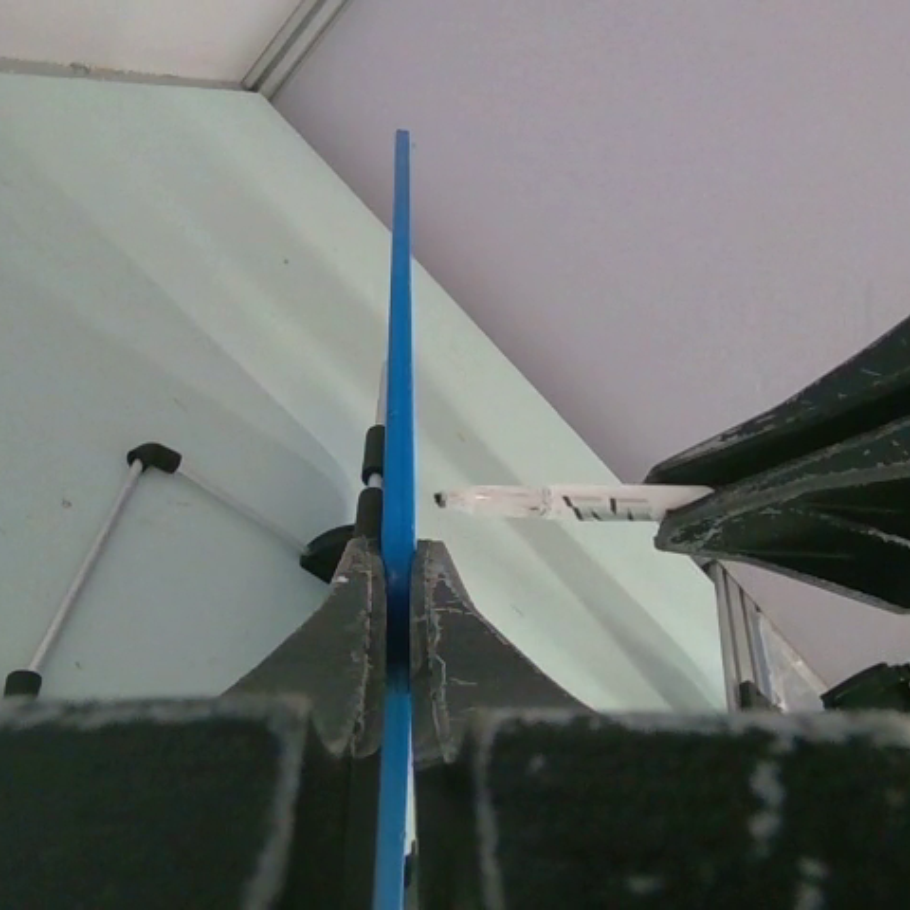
[request] If the image were wrongly displayed as its mirror image, which way would one look from the blue strip at (x=399, y=529) to find the marker at (x=571, y=501), right or left?
[reply] Left
[request] To push the blue strip at (x=399, y=529) toward the marker at (x=571, y=501), which side of the blue strip at (x=399, y=529) does my hand go on, right or left, from the camera's view?
[reply] Left
[request] If pixel size alone were used to judge real size, would that method underestimate or overestimate the marker at (x=571, y=501) relative to the blue strip at (x=399, y=529)?
[reply] Underestimate
